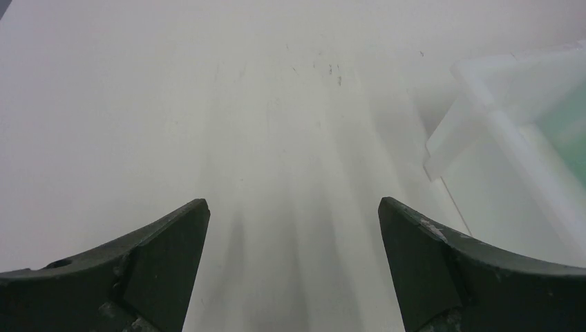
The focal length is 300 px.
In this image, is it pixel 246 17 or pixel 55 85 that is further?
pixel 246 17

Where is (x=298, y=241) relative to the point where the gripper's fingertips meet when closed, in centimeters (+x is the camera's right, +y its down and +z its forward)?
(0.2, 3.1, 5.2)

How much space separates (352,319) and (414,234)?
3.93 inches

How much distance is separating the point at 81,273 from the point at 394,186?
197 millimetres

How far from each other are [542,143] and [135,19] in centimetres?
40.7

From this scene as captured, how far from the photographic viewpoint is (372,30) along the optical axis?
309mm

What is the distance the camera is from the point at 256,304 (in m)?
0.18

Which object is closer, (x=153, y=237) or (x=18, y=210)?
(x=153, y=237)

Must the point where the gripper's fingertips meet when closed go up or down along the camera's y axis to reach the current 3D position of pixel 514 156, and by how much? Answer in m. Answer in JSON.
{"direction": "up", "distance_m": 0.024}

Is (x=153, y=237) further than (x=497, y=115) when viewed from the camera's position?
No

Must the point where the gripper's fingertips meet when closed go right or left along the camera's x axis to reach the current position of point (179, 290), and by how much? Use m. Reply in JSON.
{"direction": "left", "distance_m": 0.042}

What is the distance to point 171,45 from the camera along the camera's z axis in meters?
0.30

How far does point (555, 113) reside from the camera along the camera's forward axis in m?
0.24

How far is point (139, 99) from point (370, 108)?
20.4cm

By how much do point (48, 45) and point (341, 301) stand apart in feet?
1.20

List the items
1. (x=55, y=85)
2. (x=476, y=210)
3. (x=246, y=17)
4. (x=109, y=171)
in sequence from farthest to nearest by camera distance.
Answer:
1. (x=246, y=17)
2. (x=55, y=85)
3. (x=109, y=171)
4. (x=476, y=210)

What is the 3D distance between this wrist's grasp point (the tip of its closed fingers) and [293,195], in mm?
69

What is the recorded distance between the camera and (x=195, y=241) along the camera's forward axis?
12.9 cm

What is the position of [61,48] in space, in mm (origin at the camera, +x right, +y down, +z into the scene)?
(-238, -119, 297)

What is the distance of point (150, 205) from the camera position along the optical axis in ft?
0.70

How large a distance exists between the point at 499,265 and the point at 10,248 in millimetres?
275

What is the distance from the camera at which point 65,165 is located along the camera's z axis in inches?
9.09

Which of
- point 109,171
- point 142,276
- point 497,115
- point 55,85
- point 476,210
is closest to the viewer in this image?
point 142,276

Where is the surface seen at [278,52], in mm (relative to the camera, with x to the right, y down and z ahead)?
(-19, -113, 293)

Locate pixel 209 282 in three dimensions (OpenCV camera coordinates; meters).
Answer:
(-0.056, 0.073, 0.189)

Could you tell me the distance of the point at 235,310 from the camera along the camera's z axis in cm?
18.1

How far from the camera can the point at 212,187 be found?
22.2 centimetres
